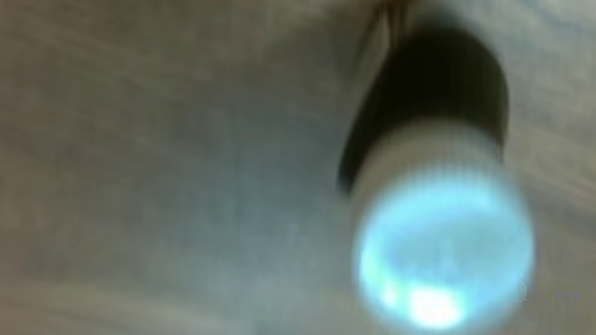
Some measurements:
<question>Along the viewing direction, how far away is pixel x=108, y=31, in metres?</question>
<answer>Around 0.20 m.</answer>
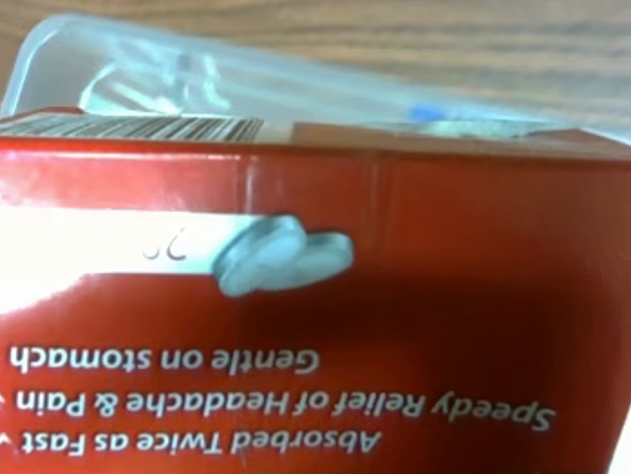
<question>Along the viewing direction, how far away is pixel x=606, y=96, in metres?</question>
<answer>Around 0.26 m.</answer>
